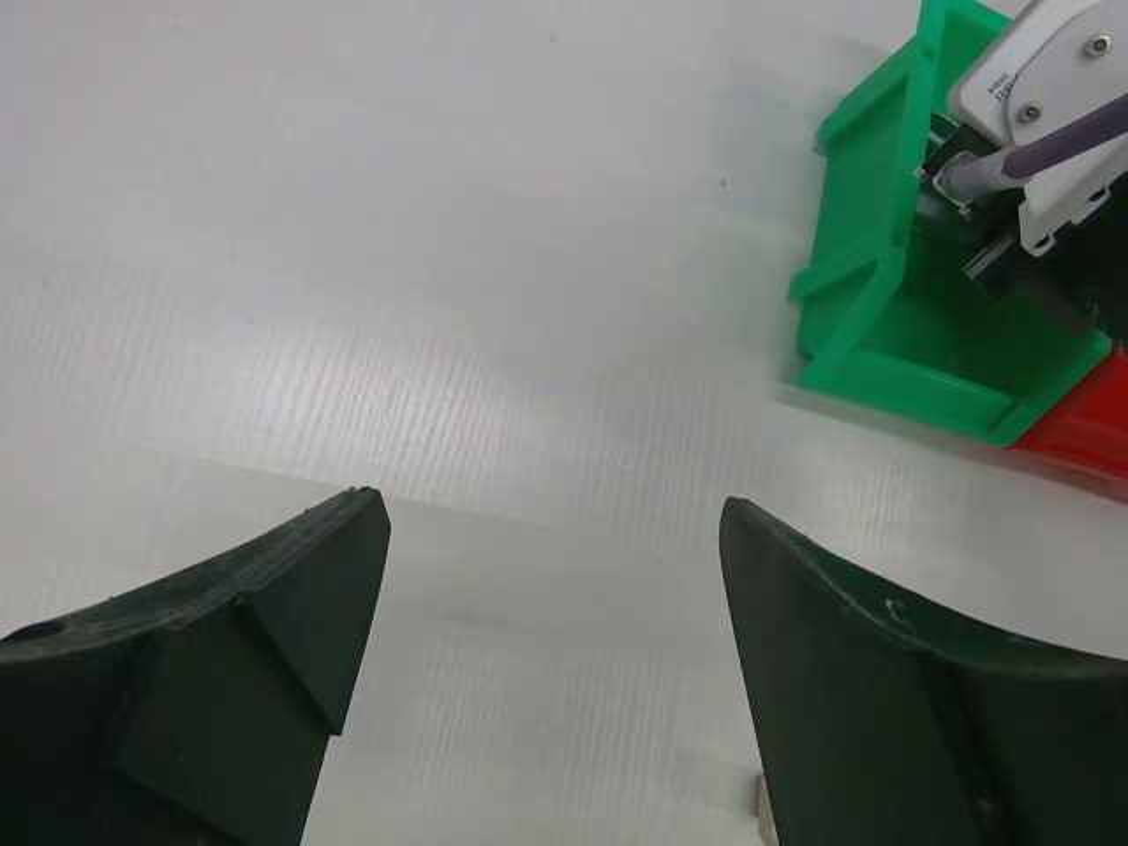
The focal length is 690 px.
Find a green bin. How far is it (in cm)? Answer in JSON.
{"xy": [899, 335], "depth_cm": 36.7}
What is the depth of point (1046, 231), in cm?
22.9
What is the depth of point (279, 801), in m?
0.098
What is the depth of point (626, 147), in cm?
34.2
